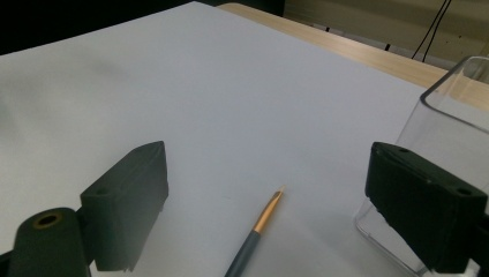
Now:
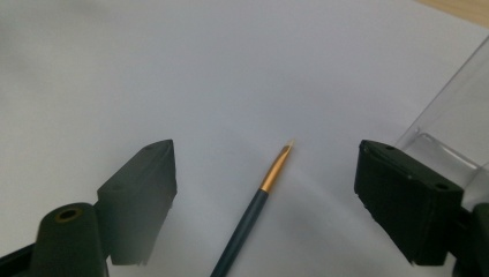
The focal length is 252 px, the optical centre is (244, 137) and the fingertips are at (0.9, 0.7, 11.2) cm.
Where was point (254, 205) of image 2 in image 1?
[247, 245]
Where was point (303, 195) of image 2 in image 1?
[294, 238]
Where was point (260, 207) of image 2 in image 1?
[252, 247]
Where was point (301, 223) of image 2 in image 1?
[292, 264]
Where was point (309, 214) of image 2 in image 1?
[299, 256]
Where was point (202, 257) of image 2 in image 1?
out of view
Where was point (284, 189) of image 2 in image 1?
[275, 232]
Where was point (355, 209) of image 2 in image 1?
[342, 251]
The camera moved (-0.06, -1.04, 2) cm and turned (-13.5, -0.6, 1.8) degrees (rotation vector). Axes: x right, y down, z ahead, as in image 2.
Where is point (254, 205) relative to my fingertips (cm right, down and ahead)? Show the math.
Match in image 1: (247, 245)
Lens distortion: small
With the camera's turn undone = (247, 245) rotated by (13.5, 0.6, -1.8) degrees = (252, 180)
Disparity in y = 180 - 205 = -25 px
Pixels from centre = 180 - 137 = 43 px
Depth = (focal length * move down - pixels from centre * move ahead) / disparity = (252 * (-1.04) - 43 * 2) / (-25) = (-262.08 - 86) / (-25) = -348.08 / (-25) = 13.9 cm
Right of the camera = (x - centre x) * depth / focal length = (254 - 244) * 13.9 / 252 = 0.6 cm
Down from the camera = (y - centre y) * depth / focal length = (205 - 137) * 13.9 / 252 = 3.8 cm
From the fingertips = (right, down, depth) - fingertips = (0.6, 3.8, 13.9) - (0.9, 0.7, 11.2) = (-0.3, 3.1, 2.7) cm
Between the fingers? no
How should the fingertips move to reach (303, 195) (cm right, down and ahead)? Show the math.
Match in image 1: (294, 238)
Lens distortion: small
With the camera's turn undone = (294, 238) rotated by (13.5, 0.6, -1.8) degrees = (296, 173)
Disparity in y = 173 - 195 = -22 px
Pixels from centre = 173 - 137 = 36 px
Depth = (focal length * move down - pixels from centre * move ahead) / disparity = (252 * (-1.04) - 36 * 2) / (-22) = (-262.08 - 72) / (-22) = -334.08 / (-22) = 15.2 cm
Right of the camera = (x - centre x) * depth / focal length = (303 - 244) * 15.2 / 252 = 3.6 cm
Down from the camera = (y - centre y) * depth / focal length = (195 - 137) * 15.2 / 252 = 3.5 cm
From the fingertips = (right, down, depth) - fingertips = (3.6, 3.5, 15.2) - (0.9, 0.7, 11.2) = (2.7, 2.8, 4.0) cm
Between the fingers? no
